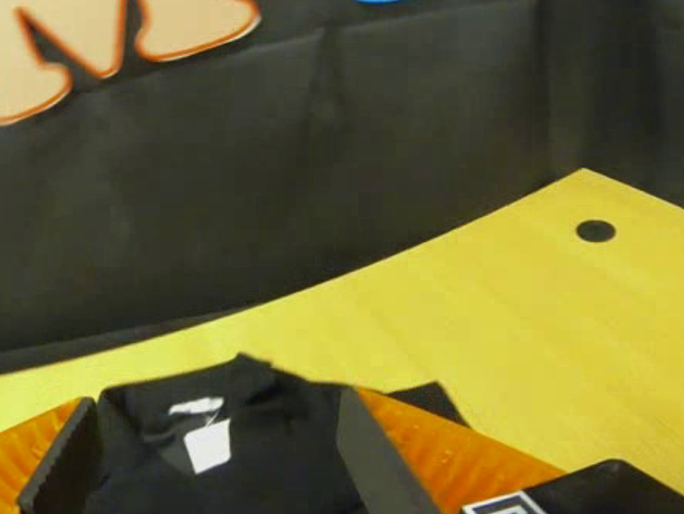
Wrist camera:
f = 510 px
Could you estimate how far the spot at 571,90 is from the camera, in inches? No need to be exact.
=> 25 in
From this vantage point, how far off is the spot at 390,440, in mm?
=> 118 mm
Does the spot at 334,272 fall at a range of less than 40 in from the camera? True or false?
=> true
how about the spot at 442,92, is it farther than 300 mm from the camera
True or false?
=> true
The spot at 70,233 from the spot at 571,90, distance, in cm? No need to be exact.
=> 73 cm
